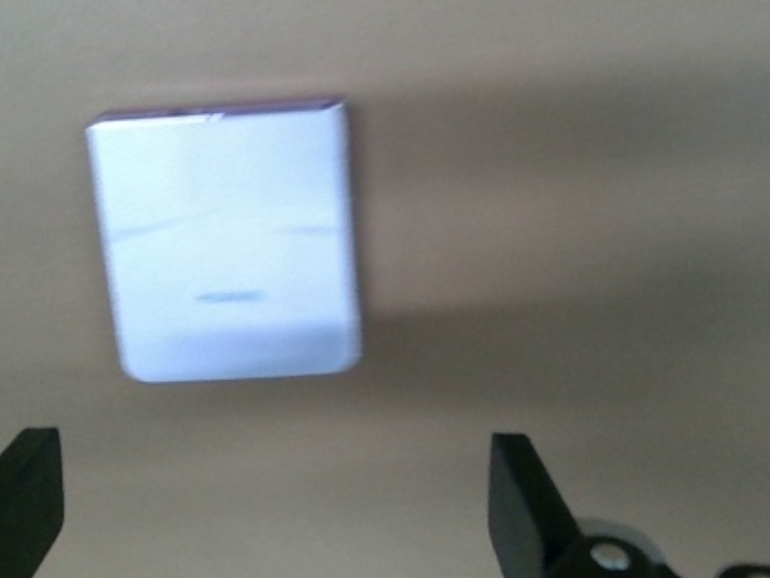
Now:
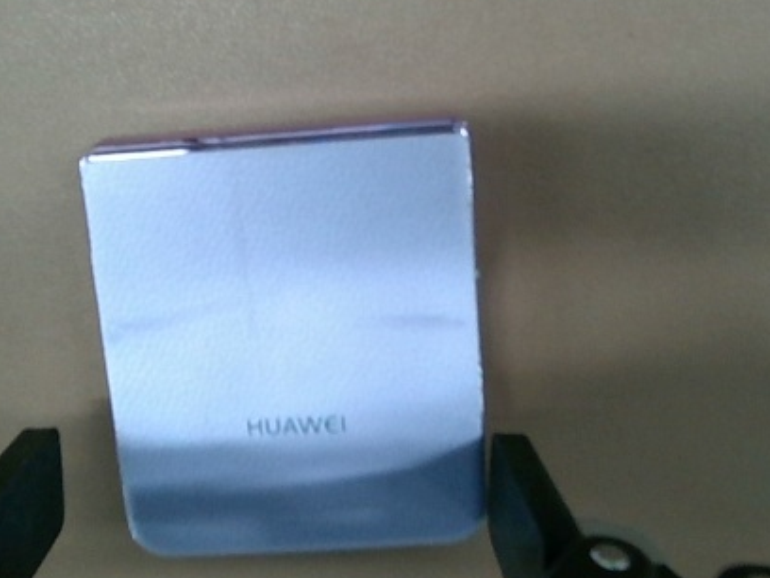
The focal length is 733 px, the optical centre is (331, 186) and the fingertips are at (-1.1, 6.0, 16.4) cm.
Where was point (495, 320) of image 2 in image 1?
[367, 229]
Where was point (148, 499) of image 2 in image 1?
[135, 345]
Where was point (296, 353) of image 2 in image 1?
[229, 250]
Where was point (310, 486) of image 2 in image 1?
[241, 336]
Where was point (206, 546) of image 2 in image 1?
[174, 375]
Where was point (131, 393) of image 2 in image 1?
[123, 276]
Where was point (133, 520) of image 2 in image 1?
[126, 358]
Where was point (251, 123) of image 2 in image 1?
[206, 99]
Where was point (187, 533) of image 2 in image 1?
[162, 366]
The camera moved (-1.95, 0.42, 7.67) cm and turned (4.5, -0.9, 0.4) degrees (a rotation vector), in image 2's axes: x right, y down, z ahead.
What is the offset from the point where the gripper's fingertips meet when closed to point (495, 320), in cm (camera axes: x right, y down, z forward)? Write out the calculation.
Same point in image 1: (367, 229)
Lens distortion: small
With the camera's turn undone = (367, 229) rotated by (-4.5, 0.9, -0.4) degrees = (379, 287)
Shift in x = 379 - 495 = -116 px
Pixels from centre = 379 - 331 = 48 px
Depth = (focal length * move right - pixels from centre * move ahead) / shift = (733 * (-1.95) - 48 * 7.67) / (-116) = (-1429.35 - 368.16) / (-116) = -1797.51 / (-116) = 15.5 cm
Right of the camera = (x - centre x) * depth / focal length = (495 - 331) * 15.5 / 733 = 3.5 cm
Down from the camera = (y - centre y) * depth / focal length = (320 - 186) * 15.5 / 733 = 2.8 cm
From the fingertips = (right, down, depth) - fingertips = (3.5, 2.8, 15.5) - (-1.1, 6.0, 16.4) = (4.6, -3.2, -0.9) cm
Between the fingers? no
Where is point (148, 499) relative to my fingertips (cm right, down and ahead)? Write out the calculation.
Same point in image 1: (135, 345)
Lens distortion: small
With the camera's turn undone = (135, 345) rotated by (-4.5, 0.9, -0.4) degrees = (145, 407)
Shift in y = 407 - 499 = -92 px
Pixels from centre = 407 - 186 = 221 px
Depth = (focal length * move down - pixels from centre * move ahead) / shift = (733 * 0.42 - 221 * 7.67) / (-92) = (307.86 - 1695.07) / (-92) = -1387.21 / (-92) = 15.1 cm
Right of the camera = (x - centre x) * depth / focal length = (148 - 331) * 15.1 / 733 = -3.8 cm
Down from the camera = (y - centre y) * depth / focal length = (499 - 186) * 15.1 / 733 = 6.4 cm
From the fingertips = (right, down, depth) - fingertips = (-3.8, 6.4, 15.1) - (-1.1, 6.0, 16.4) = (-2.7, 0.4, -1.3) cm
Between the fingers? maybe
